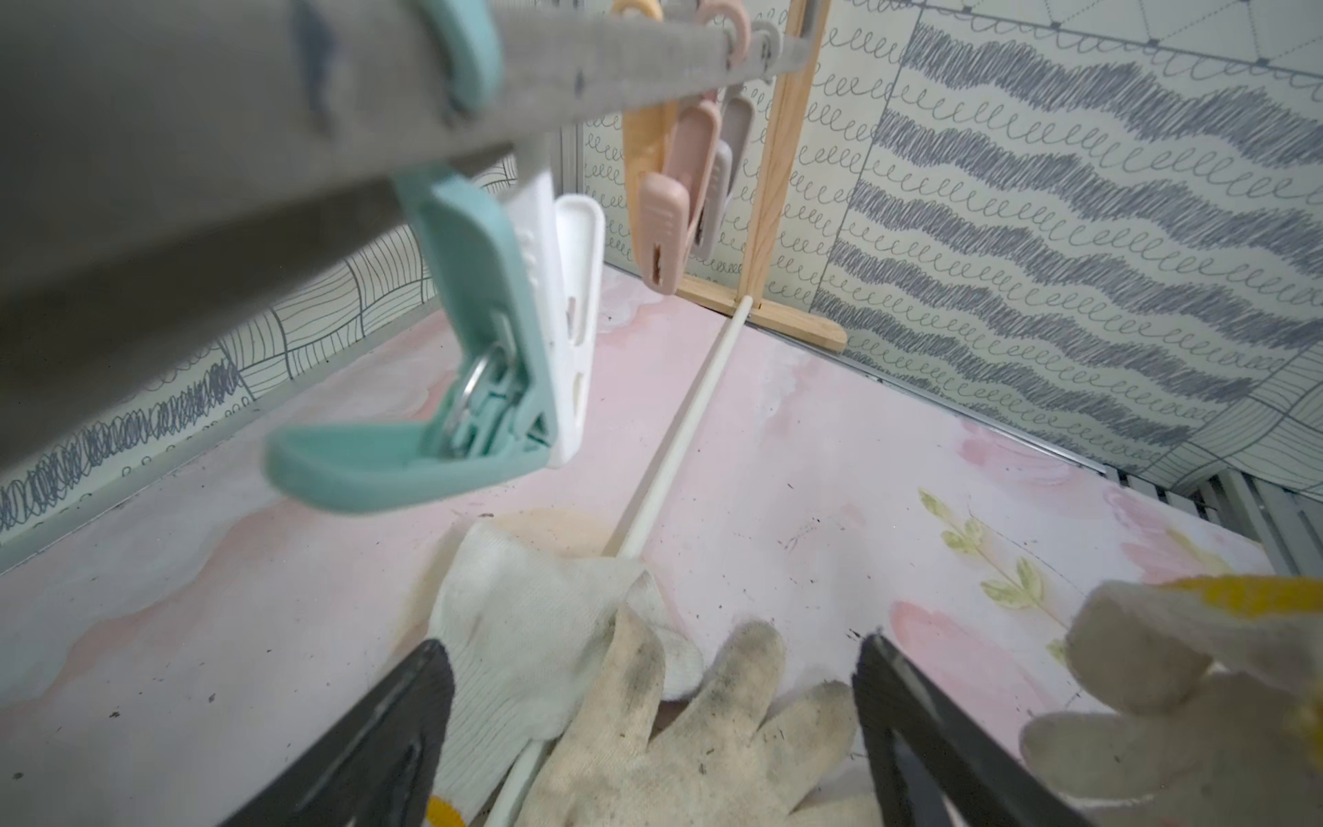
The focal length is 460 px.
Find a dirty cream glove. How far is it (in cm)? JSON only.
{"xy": [723, 770], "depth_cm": 21.0}
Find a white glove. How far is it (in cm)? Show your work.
Position in the image: (526, 607)
Opposite edges: (461, 542), (567, 724)
Size in pixels = √((567 - 461)² + (724 - 542)²) = 211 px
Actual size ≈ 10.2 cm
Distance = focal length · actual size / size in pixels = 460 · 10.2 / 211 = 22.2 cm
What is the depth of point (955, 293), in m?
0.455
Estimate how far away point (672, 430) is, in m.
0.380
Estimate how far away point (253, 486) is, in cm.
30.4
